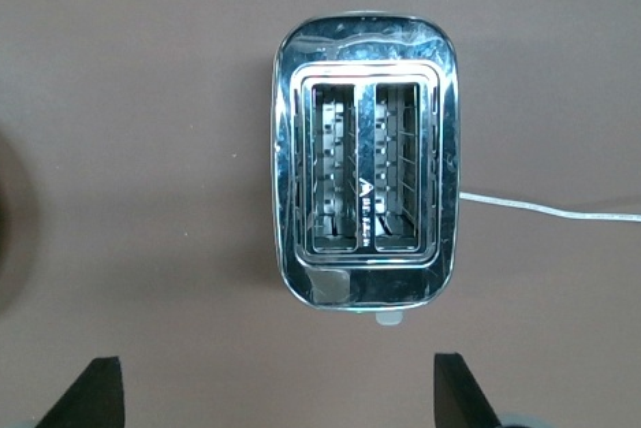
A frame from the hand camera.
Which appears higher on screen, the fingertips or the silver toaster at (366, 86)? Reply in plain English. The silver toaster at (366, 86) is higher in the image.
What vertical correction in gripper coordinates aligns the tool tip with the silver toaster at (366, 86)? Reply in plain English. The TCP, moving up or down in gripper coordinates to center on the silver toaster at (366, 86), needs to go 9.7 cm up.
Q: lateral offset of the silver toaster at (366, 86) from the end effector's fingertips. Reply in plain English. The left/right gap between the gripper fingers and the silver toaster at (366, 86) measures 5.6 cm to the right.
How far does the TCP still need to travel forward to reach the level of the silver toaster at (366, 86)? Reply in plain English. The along-axis distance from the fingertips to the silver toaster at (366, 86) works out to 27.4 cm.
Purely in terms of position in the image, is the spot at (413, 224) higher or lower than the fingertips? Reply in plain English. In the image, the spot at (413, 224) appears higher than the fingertips.
